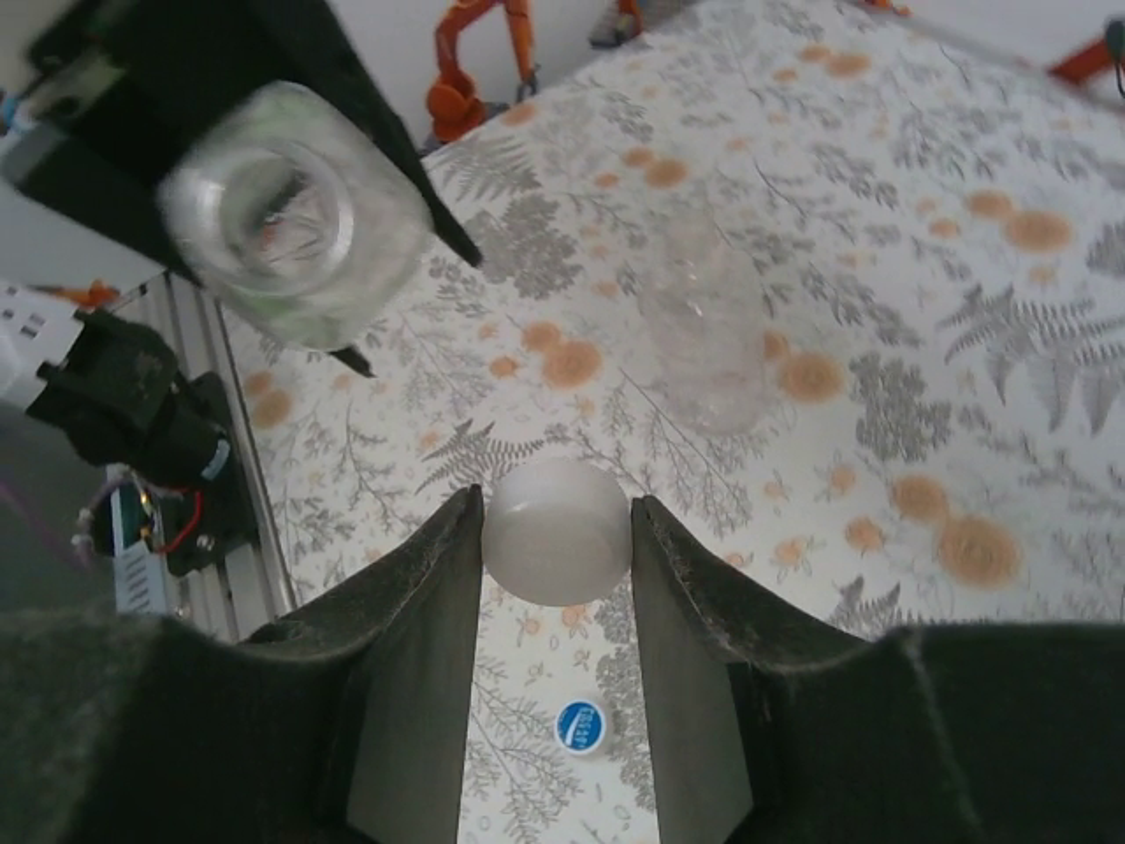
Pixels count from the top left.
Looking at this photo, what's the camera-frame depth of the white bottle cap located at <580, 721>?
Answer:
14.5 inches
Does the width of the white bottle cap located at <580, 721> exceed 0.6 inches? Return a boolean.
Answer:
true
